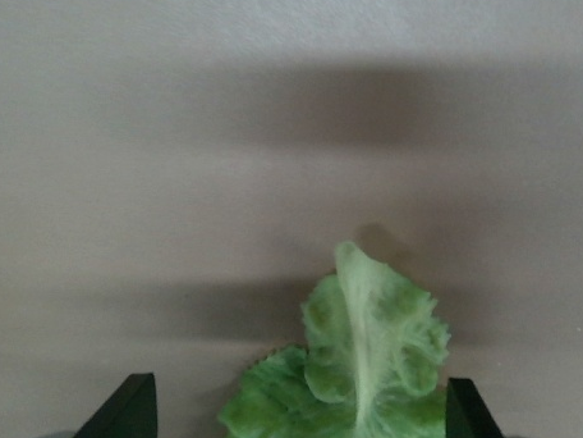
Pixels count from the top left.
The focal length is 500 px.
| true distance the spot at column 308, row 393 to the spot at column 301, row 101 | 13 cm. |
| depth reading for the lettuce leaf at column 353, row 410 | 21 cm. |
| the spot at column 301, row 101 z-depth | 19 cm. |
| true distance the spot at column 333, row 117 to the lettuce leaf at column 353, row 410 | 12 cm. |
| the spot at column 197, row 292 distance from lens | 22 cm. |
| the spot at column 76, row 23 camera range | 19 cm. |
